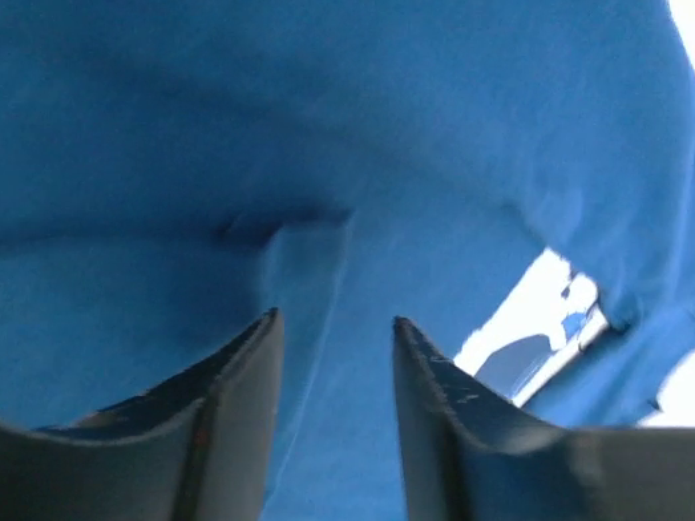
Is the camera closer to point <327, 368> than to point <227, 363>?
nope

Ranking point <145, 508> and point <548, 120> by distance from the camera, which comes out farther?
Point <548, 120> sits farther back.

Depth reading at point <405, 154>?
I'd say 16.2 centimeters.

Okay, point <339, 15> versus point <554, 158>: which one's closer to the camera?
point <339, 15>

